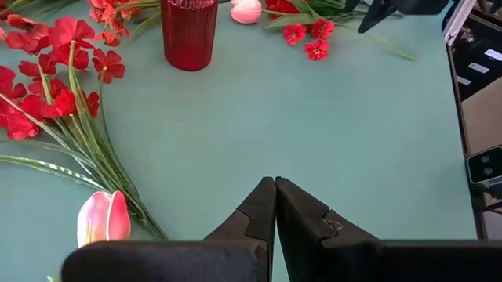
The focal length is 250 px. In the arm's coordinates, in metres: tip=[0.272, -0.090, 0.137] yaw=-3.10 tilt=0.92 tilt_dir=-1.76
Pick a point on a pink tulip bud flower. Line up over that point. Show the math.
Pink tulip bud flower: pixel (103, 222)
Where the gripper would land: (221, 242)
Error right in the image ≈ -0.093 m
Error up in the image ≈ 0.006 m
Image right, in the arm's axes = (cos(yaw), sin(yaw)) = (cos(-3.10), sin(-3.10)) = (-0.999, -0.042)
Image up, in the arm's axes = (-sin(yaw), cos(yaw)) = (0.042, -0.999)
Move = error right × image right + error up × image up = -0.093 × (-0.999, -0.042) + 0.006 × (0.042, -0.999) = (0.093, -0.002) m
New position = tip + move = (0.272, -0.090) + (0.093, -0.002) = (0.365, -0.092) m
Distance to move = √(0.093² + (-0.002)²) = 0.093 m
Lined up already (within 0.02 m)? 0.093 ≥ 0.02, so no
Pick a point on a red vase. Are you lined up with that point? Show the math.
Red vase: pixel (189, 15)
Where the gripper would land: (221, 242)
Error right in the image ≈ -0.058 m
Error up in the image ≈ 0.200 m
Image right, in the arm's axes = (cos(yaw), sin(yaw)) = (cos(-3.10), sin(-3.10)) = (-0.999, -0.042)
Image up, in the arm's axes = (-sin(yaw), cos(yaw)) = (0.042, -0.999)
Move = error right × image right + error up × image up = -0.058 × (-0.999, -0.042) + 0.200 × (0.042, -0.999) = (0.066, -0.197) m
New position = tip + move = (0.272, -0.090) + (0.066, -0.197) = (0.338, -0.287) m
Distance to move = √(0.066² + (-0.197)²) = 0.208 m
Lined up (within 0.02 m)? 0.208 ≥ 0.02, so no
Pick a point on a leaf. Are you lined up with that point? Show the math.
Leaf: pixel (303, 19)
Where the gripper would land: (221, 242)
Error right in the image ≈ 0.104 m
Error up in the image ≈ 0.327 m
Image right, in the arm's axes = (cos(yaw), sin(yaw)) = (cos(-3.10), sin(-3.10)) = (-0.999, -0.042)
Image up, in the arm's axes = (-sin(yaw), cos(yaw)) = (0.042, -0.999)
Move = error right × image right + error up × image up = 0.104 × (-0.999, -0.042) + 0.327 × (0.042, -0.999) = (-0.090, -0.331) m
New position = tip + move = (0.272, -0.090) + (-0.090, -0.331) = (0.182, -0.421) m
Distance to move = √((-0.090)² + (-0.331)²) = 0.343 m
Lined up (within 0.02 m)? 0.343 ≥ 0.02, so no
